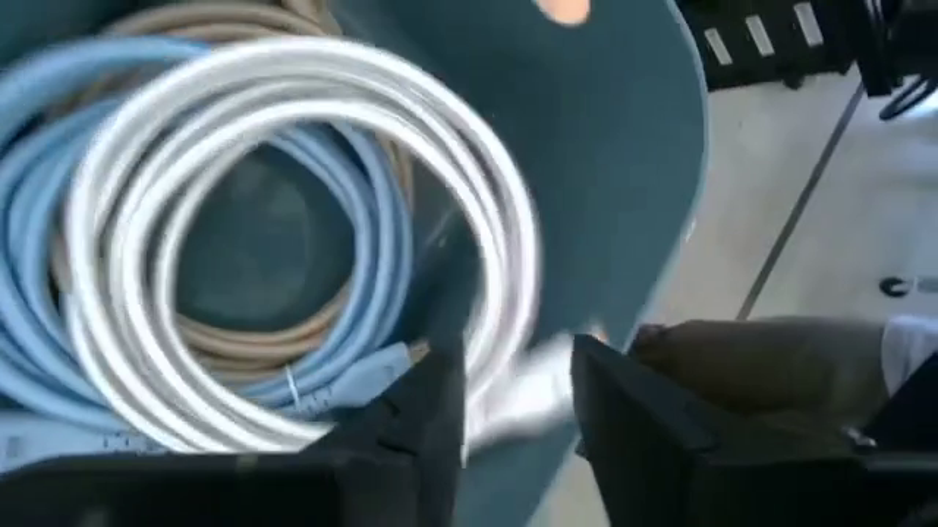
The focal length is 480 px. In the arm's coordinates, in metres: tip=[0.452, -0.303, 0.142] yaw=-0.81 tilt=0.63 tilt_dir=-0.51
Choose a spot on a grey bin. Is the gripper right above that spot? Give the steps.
Grey bin: pixel (584, 90)
Spot straight below the gripper: (360, 282)
Error right in the image: about 0.082 m
Error up in the image: about 0.076 m
Image right, in the arm's axes = (cos(yaw), sin(yaw)) = (cos(-0.81), sin(-0.81)) = (0.689, -0.724)
Image up, in the arm's axes = (-sin(yaw), cos(yaw)) = (0.724, 0.689)
Move = error right * image right + error up * image up = 0.082 * (0.689, -0.724) + 0.076 * (0.724, 0.689) = (0.112, -0.007) m
New position = tip + move = (0.452, -0.303) + (0.112, -0.007) = (0.564, -0.310) m
Distance to move = sqrt(0.112^2 + (-0.007)^2) = 0.112 m
Lined up (within 0.02 m)? 0.112 >= 0.02, so no
